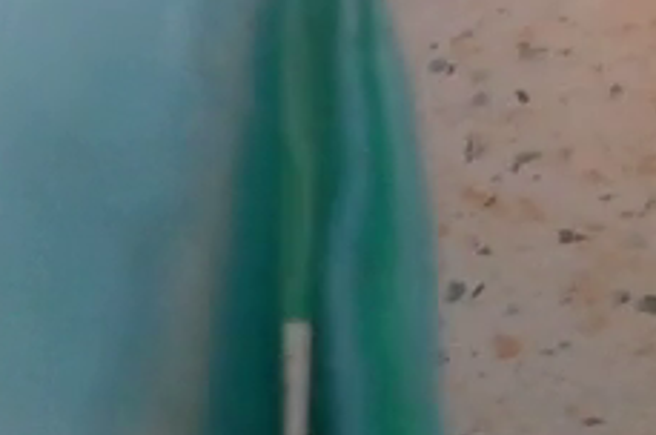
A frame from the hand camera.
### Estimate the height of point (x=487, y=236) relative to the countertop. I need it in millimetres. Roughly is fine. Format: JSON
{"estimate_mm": 0}

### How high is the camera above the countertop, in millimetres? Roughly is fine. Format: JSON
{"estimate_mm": 120}

